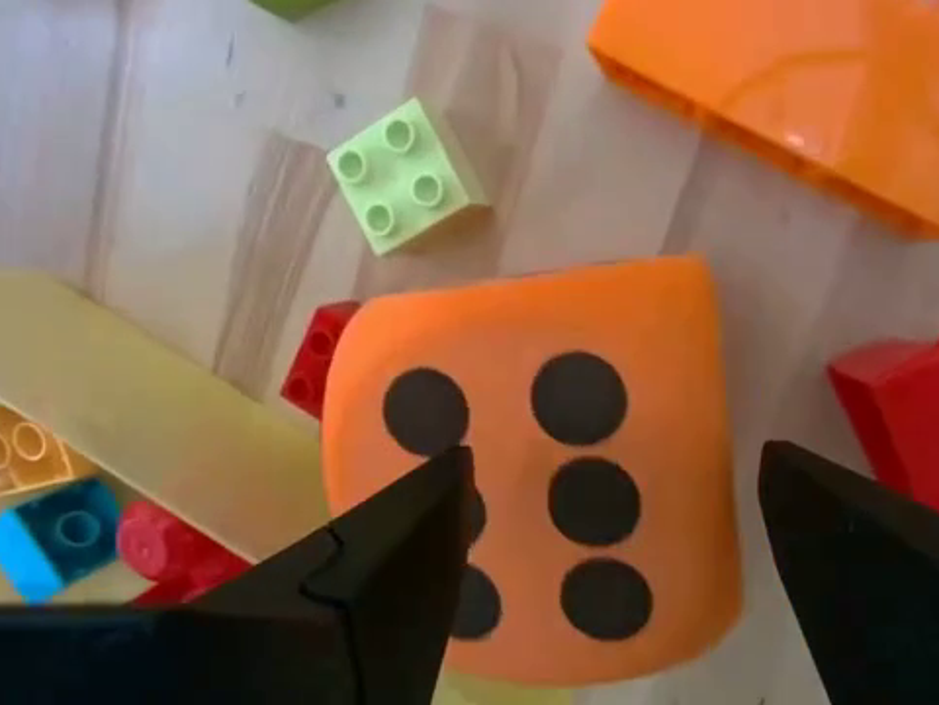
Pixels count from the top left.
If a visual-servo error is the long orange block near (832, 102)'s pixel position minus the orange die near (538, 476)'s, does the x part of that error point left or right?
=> right
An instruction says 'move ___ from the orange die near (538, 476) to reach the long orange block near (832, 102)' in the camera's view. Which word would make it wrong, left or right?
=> left
